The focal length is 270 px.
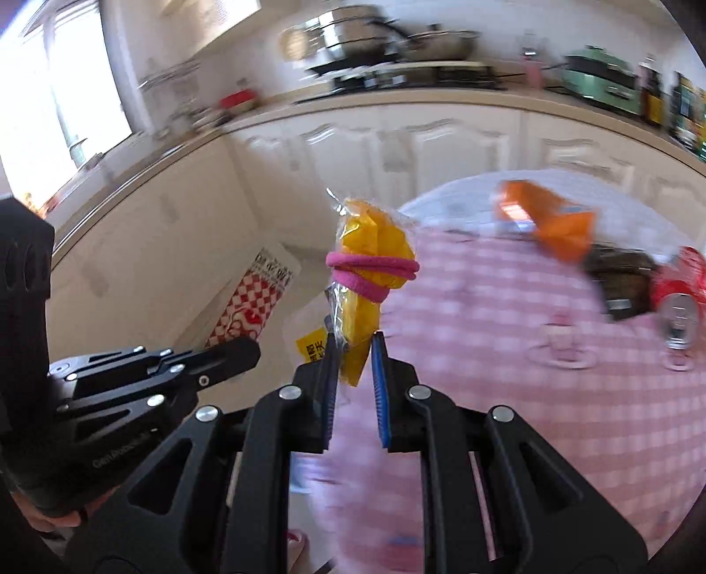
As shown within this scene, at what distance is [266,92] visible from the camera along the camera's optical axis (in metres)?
1.452

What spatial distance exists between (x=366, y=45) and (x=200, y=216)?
1023mm

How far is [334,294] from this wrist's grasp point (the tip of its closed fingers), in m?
0.028

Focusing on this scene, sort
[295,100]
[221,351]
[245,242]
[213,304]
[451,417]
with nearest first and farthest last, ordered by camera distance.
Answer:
[451,417]
[221,351]
[295,100]
[213,304]
[245,242]

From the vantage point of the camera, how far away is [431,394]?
0.078 m

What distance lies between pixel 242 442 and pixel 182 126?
190.2 cm

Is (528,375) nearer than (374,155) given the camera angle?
Yes

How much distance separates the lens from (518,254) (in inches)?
9.00

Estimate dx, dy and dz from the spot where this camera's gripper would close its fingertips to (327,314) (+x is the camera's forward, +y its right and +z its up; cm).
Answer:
(1.0, -1.5, 1.5)

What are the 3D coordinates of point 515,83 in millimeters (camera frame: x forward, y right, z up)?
(720, 620, 728)

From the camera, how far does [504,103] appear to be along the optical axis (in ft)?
1.712

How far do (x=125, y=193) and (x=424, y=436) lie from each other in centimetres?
118.6

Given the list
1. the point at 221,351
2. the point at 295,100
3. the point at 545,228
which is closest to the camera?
the point at 221,351

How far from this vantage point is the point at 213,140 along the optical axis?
1.032 metres

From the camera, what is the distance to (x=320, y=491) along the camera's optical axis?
0.124 meters

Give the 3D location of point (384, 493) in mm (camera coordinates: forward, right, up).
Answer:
(116, 17, -125)

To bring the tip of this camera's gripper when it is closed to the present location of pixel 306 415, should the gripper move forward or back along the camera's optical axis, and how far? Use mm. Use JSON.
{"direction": "back", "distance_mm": 56}

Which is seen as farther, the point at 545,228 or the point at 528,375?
the point at 545,228

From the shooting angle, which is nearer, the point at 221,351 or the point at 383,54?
the point at 221,351

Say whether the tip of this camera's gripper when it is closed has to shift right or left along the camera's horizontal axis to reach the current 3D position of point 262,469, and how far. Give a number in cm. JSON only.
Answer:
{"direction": "left", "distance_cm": 2.3}

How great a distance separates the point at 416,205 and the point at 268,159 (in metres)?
0.975

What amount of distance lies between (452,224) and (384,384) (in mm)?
230

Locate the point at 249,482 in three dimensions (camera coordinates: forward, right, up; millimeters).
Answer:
(44, -24, -47)

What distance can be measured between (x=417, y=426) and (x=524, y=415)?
4.55 inches

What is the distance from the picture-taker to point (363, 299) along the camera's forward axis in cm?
12.0

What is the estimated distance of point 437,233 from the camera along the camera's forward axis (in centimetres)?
27.3

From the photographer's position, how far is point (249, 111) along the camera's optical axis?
53.29 inches
